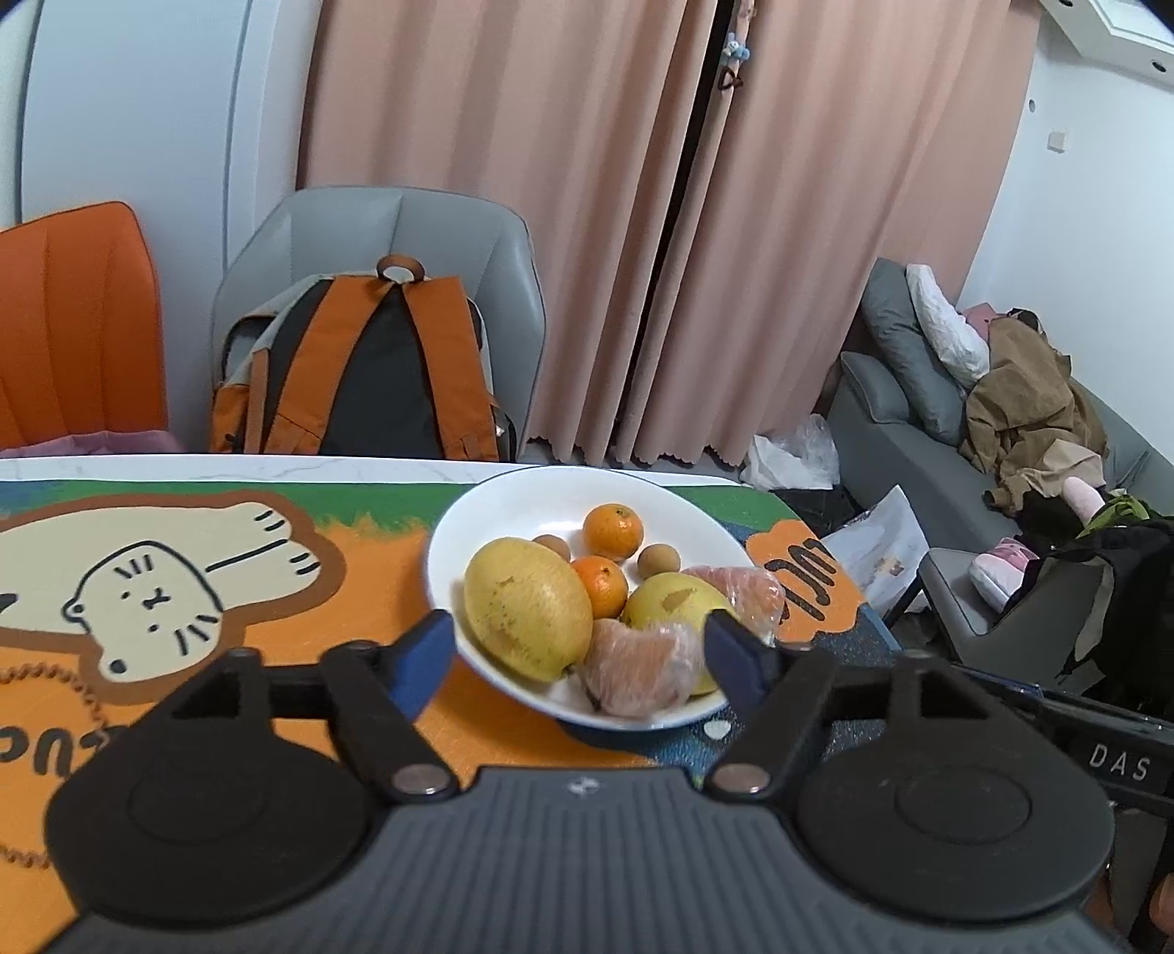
How wide is the mango near [525, 606] where the fingers would close on it, in metres? Leave out the unit.
Answer:
0.074
In this picture, how far from the camera is the white bowl near [514, 507], in metres? Leave out the unit.
Answer:
0.354
Can you see whether the mango near [525, 606] or the patterned mat near [353, 588] is farther from the camera?
Answer:
patterned mat
